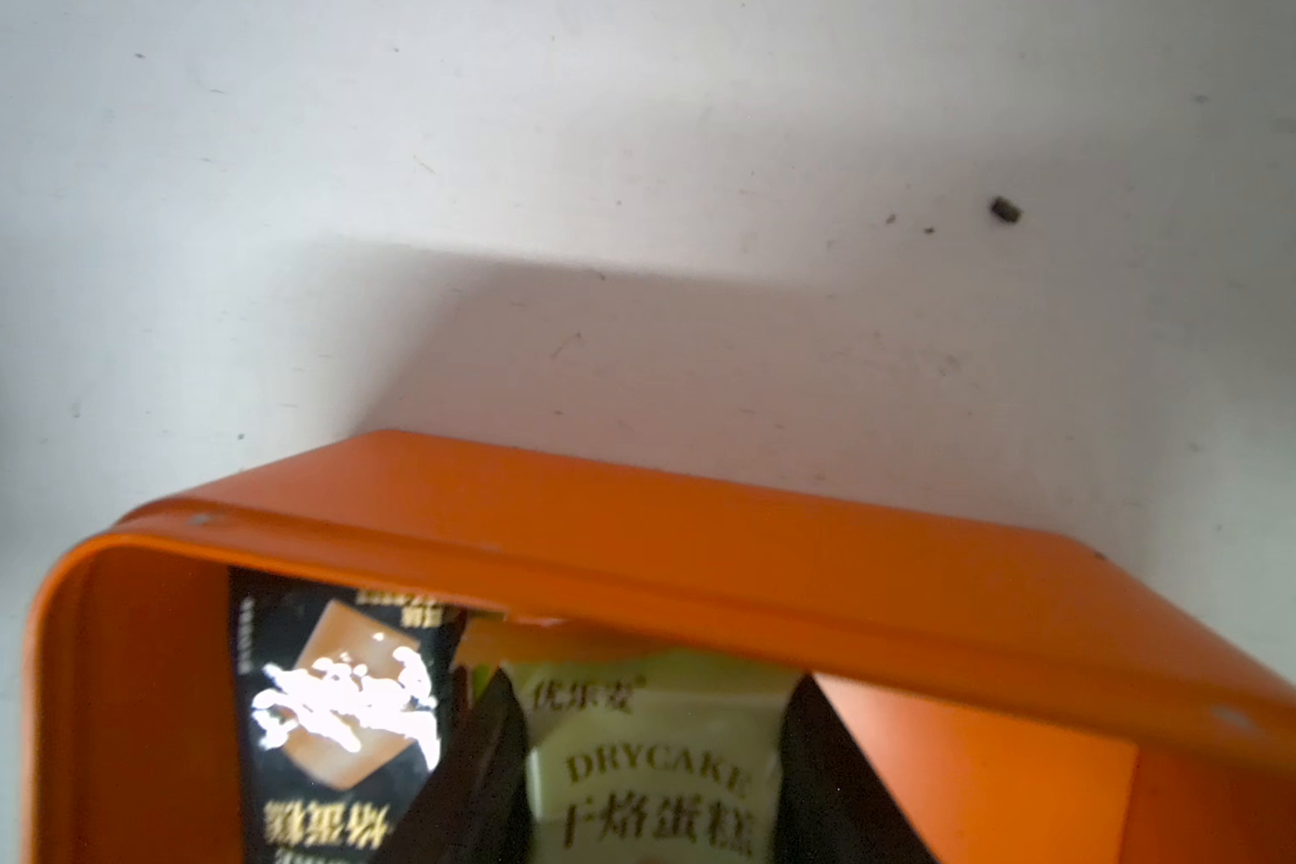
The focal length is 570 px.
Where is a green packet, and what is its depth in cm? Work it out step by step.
Location: (651, 766)
Endpoints: (526, 763), (779, 763)
Span in the image = 779 - 526 = 253 px
Actual span ≈ 3.2 cm
Distance = focal length × actual span / span in the image = 570 × 3.2 / 253 = 7.2 cm
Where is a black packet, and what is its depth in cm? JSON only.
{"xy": [341, 657], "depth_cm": 10.4}
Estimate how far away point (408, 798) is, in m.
0.105
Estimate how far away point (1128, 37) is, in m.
0.103
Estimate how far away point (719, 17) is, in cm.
11.3
